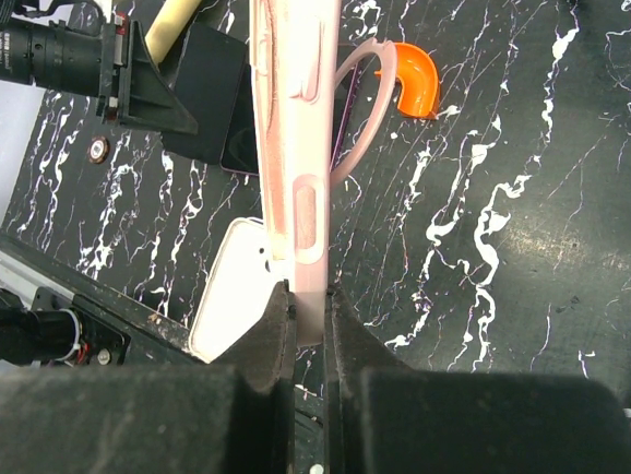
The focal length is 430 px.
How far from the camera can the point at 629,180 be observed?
0.315 meters

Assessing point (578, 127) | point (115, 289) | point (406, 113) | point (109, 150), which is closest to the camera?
point (578, 127)

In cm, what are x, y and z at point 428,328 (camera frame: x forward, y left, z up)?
(36.5, -9.7, -7.8)

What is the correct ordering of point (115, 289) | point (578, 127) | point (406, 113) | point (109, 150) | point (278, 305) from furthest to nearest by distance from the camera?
point (109, 150) > point (115, 289) > point (406, 113) > point (578, 127) > point (278, 305)

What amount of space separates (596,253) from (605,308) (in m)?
0.041

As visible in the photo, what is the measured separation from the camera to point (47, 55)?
37.2 cm

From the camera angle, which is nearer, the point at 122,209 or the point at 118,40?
the point at 118,40

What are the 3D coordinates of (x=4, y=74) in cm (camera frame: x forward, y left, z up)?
(36.6, 26.8, 14.0)

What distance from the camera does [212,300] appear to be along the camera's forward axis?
45.1 cm

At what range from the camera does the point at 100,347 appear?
535 mm

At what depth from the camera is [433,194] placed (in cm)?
37.9

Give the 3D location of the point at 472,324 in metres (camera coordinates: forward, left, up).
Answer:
(0.350, -0.129, -0.072)

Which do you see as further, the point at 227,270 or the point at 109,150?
the point at 109,150

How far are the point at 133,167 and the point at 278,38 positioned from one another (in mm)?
477

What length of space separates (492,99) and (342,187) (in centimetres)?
15.5

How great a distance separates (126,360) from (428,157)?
426 millimetres

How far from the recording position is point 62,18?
27.32 inches

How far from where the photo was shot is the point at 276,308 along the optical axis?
0.117 metres

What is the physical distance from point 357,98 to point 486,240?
18.8 cm

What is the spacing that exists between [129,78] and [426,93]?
0.924ft

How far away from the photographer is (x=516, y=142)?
1.163ft

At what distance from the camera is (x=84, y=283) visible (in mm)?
576

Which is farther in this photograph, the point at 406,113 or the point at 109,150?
the point at 109,150
